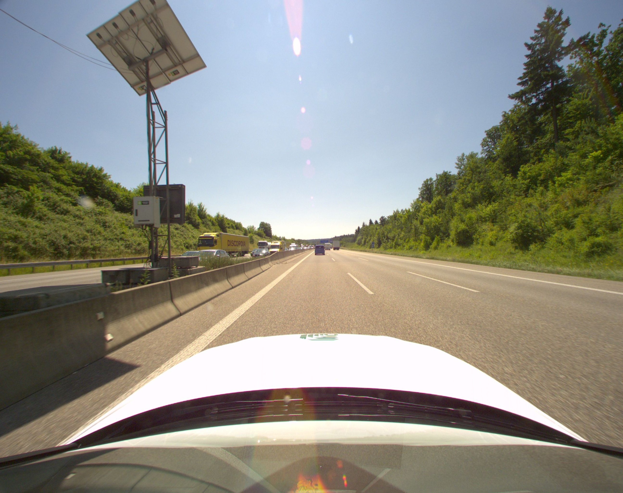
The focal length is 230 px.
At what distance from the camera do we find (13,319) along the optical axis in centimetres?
256

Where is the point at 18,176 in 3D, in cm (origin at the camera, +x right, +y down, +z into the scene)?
(-3363, -761, 2633)

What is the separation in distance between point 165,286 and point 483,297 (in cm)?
826

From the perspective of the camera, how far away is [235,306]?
613 cm

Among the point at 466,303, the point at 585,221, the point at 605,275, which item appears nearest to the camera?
the point at 466,303

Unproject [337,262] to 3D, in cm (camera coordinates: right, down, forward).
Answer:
(195, 159, 2150)

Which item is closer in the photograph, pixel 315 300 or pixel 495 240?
pixel 315 300

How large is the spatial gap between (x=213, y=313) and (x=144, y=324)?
56.4 inches

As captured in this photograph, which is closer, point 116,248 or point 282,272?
point 282,272

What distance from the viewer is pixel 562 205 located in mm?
20205

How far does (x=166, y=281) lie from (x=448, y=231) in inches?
1480

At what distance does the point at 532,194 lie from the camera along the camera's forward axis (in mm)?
27150

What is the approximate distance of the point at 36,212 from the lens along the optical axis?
24102 mm

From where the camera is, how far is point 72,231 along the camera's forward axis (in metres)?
25.2

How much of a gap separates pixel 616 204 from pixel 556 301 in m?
17.5

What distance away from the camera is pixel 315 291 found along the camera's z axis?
7.95m

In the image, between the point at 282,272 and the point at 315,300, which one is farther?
the point at 282,272

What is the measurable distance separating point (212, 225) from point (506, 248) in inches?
3085

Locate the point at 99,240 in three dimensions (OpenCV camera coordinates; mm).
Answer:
(-25078, -552, 27044)

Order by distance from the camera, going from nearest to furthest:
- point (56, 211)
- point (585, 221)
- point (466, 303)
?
point (466, 303), point (585, 221), point (56, 211)

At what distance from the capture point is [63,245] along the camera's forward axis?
2281 cm

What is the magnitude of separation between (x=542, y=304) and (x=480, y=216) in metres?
31.3

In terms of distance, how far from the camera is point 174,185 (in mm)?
6550
